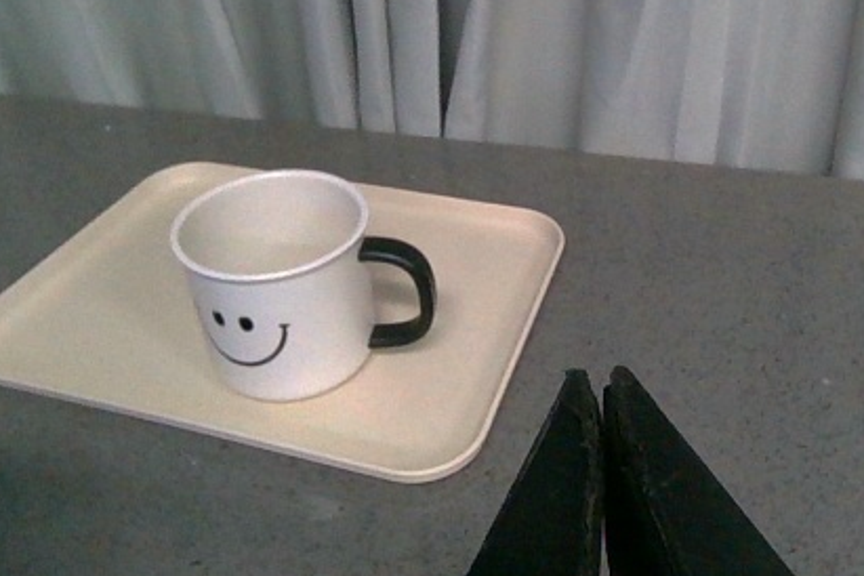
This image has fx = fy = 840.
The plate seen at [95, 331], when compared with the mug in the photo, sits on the left.
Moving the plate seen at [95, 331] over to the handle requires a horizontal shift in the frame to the right.
